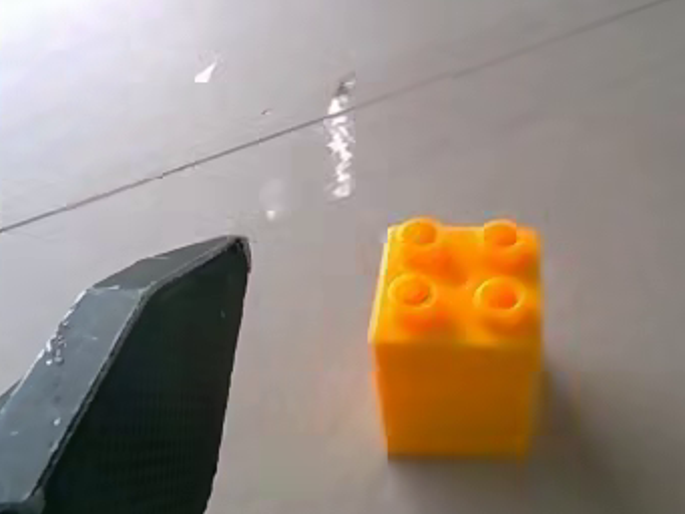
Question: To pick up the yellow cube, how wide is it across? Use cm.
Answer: 3.0

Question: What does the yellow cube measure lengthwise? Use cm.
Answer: 4.6

